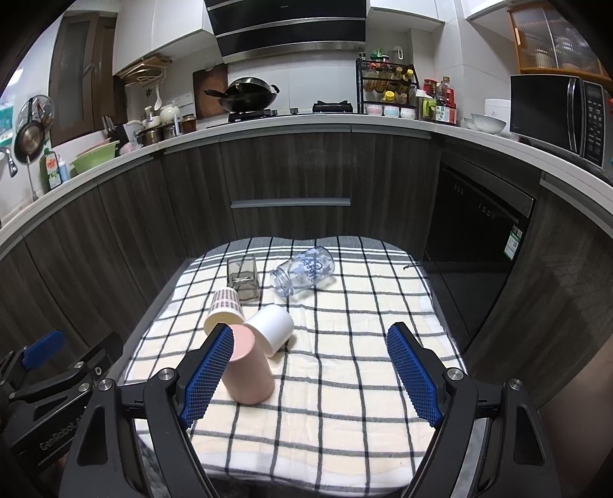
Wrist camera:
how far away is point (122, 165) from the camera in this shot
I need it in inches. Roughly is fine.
approx. 29 inches
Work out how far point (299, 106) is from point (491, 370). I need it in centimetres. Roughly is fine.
approx. 170 centimetres
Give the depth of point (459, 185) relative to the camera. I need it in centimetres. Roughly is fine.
approx. 72 centimetres
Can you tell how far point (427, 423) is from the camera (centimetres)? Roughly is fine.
approx. 24 centimetres
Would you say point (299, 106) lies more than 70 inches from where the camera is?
no
